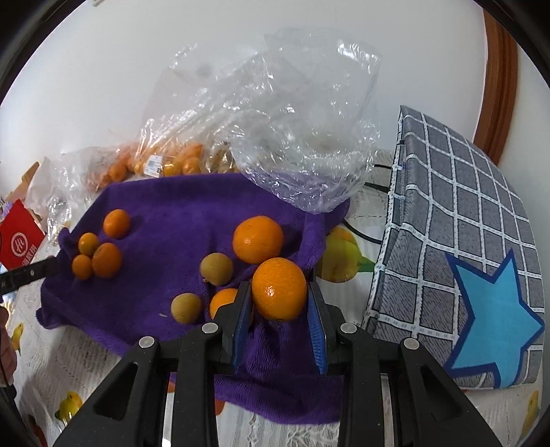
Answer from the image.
1. With the camera looking straight north, which compass direction, east or west, leads from the small yellow-green fruit at (186, 306) toward the orange at (279, 286)?
east
2. Is the orange at (279, 286)'s center x pixel coordinate less than the small yellow-green fruit at (186, 306)'s?
no
